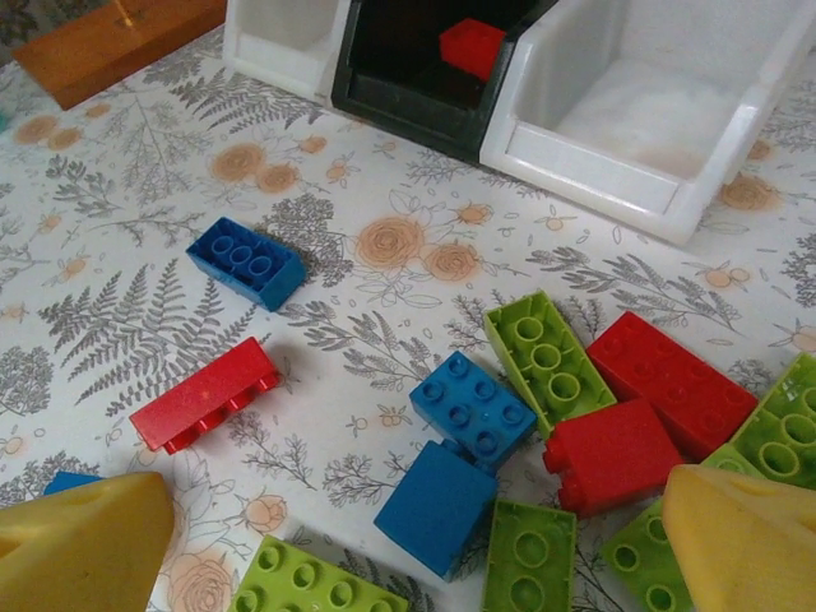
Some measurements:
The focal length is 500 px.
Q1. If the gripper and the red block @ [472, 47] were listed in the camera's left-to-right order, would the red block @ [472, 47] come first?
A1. no

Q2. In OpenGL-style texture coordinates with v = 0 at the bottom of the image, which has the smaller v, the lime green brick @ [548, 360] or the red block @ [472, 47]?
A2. the lime green brick

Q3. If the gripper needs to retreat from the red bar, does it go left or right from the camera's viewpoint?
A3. right

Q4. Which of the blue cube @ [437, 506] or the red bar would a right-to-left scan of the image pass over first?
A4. the blue cube

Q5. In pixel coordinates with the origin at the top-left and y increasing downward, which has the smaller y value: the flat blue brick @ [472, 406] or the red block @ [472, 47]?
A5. the red block

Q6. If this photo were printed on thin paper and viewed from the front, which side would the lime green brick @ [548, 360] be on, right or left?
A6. right

